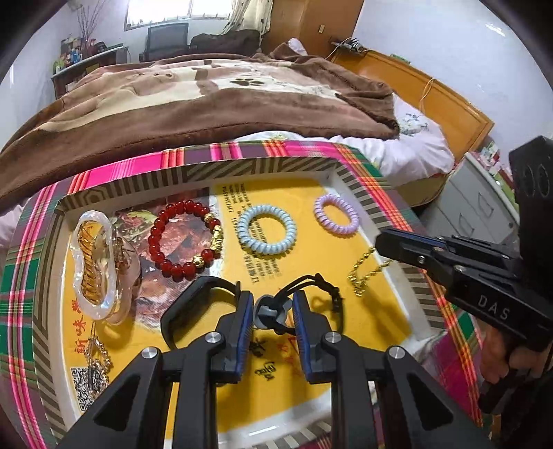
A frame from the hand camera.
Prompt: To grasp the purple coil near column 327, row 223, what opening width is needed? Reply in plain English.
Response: A gripper closing on the purple coil near column 327, row 223 needs an opening of about 5.3 centimeters.

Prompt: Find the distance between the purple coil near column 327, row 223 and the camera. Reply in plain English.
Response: The estimated depth of the purple coil near column 327, row 223 from the camera is 20.7 centimeters.

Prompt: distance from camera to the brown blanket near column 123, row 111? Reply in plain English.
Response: Judging by eye, the brown blanket near column 123, row 111 is 38.1 centimeters from the camera.

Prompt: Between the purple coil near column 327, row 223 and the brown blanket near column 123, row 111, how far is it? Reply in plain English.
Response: As the crow flies, the brown blanket near column 123, row 111 to the purple coil near column 327, row 223 is 59.0 centimeters.

